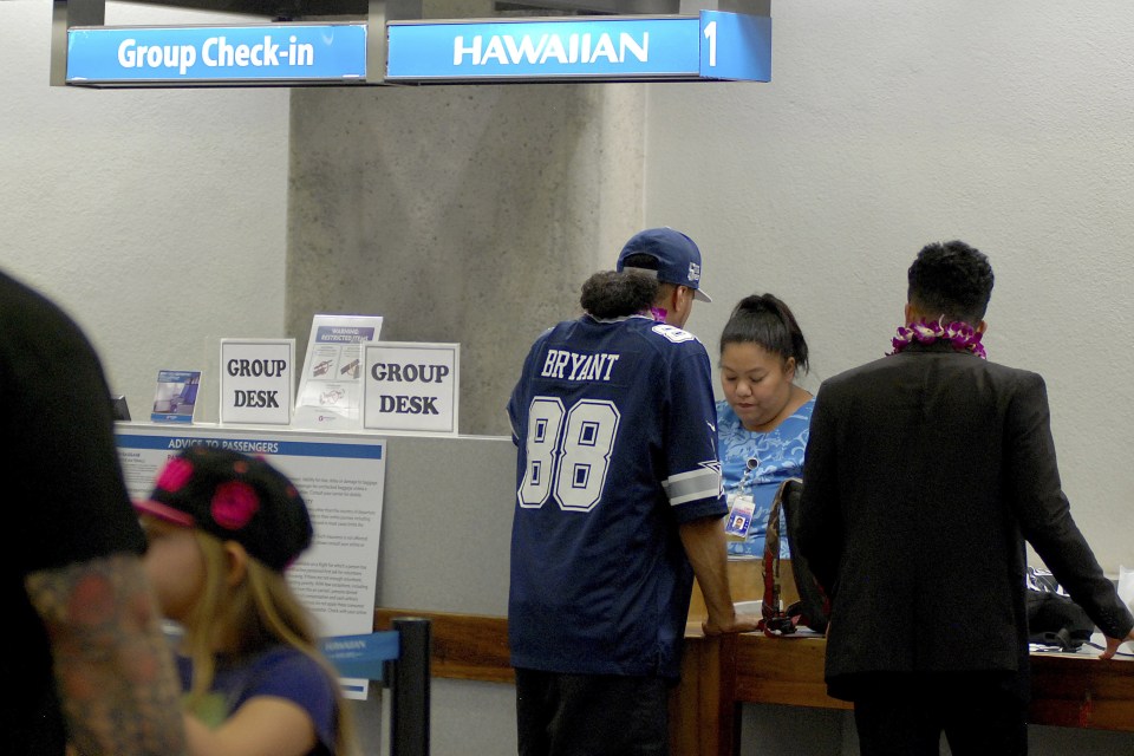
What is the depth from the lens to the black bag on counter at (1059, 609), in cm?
698.8
